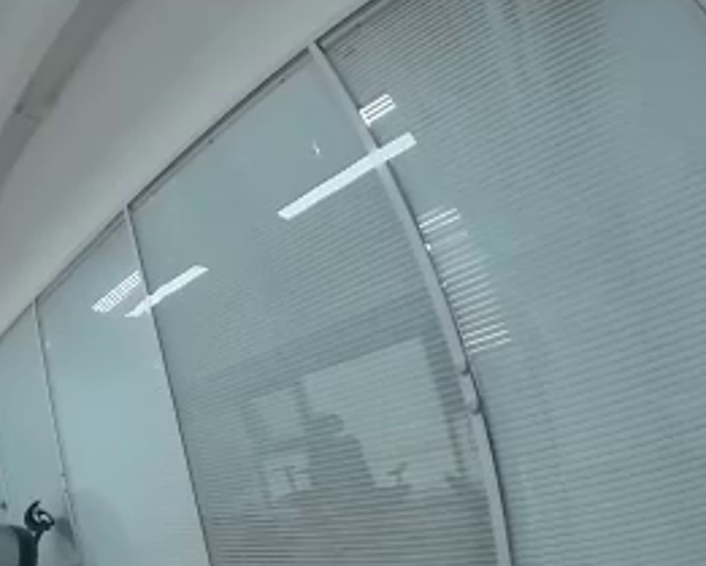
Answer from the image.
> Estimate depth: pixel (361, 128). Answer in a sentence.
Pixel (361, 128) sits 1.46 m from the camera.
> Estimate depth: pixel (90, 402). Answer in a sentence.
Pixel (90, 402) sits 1.83 m from the camera.
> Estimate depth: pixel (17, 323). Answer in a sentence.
Pixel (17, 323) sits 2.23 m from the camera.
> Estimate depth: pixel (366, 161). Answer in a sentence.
Pixel (366, 161) sits 1.44 m from the camera.
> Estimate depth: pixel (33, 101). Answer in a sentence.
Pixel (33, 101) sits 2.16 m from the camera.
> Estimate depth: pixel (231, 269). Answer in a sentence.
Pixel (231, 269) sits 1.59 m from the camera.
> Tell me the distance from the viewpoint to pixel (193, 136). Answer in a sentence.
Pixel (193, 136) lies at roughly 1.76 m from the camera.
